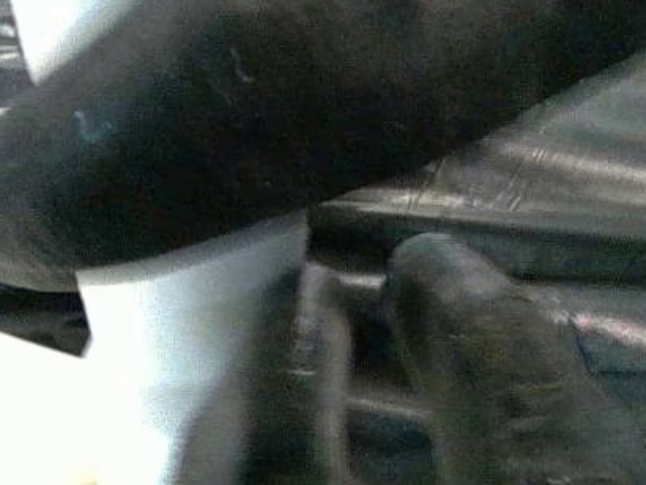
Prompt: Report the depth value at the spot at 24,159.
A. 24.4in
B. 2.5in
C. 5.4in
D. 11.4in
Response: B.

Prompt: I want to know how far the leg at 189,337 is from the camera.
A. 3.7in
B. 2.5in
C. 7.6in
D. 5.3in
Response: A.

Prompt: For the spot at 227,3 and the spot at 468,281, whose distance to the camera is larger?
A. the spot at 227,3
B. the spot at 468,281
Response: B.

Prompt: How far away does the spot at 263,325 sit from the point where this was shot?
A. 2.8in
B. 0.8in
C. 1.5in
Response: A.

